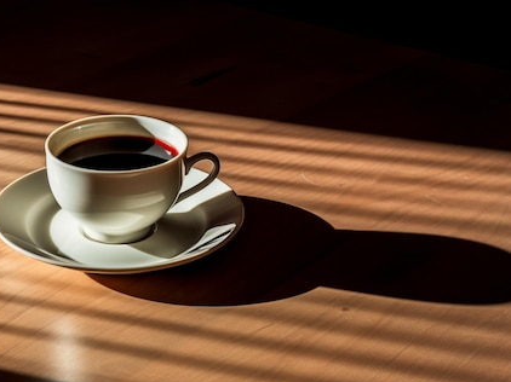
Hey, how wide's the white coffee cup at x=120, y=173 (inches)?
3.0 inches
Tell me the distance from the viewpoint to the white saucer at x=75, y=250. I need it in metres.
0.871 metres
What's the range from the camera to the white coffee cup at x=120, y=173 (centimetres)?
83.7 centimetres
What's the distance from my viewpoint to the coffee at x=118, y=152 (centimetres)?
88.3 centimetres
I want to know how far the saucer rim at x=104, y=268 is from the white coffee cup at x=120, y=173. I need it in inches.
2.2 inches
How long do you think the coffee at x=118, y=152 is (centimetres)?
7.2 centimetres
